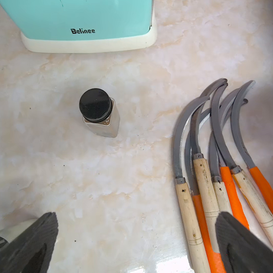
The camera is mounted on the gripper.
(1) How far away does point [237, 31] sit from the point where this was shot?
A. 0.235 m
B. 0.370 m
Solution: B
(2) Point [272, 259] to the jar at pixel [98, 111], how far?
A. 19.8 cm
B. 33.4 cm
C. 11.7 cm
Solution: A
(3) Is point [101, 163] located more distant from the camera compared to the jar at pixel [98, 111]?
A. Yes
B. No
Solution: A
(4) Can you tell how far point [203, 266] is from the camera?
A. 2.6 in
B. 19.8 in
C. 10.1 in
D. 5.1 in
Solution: C
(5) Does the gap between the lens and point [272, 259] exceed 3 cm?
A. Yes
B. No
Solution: A
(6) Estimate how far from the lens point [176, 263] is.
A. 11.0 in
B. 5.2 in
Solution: A
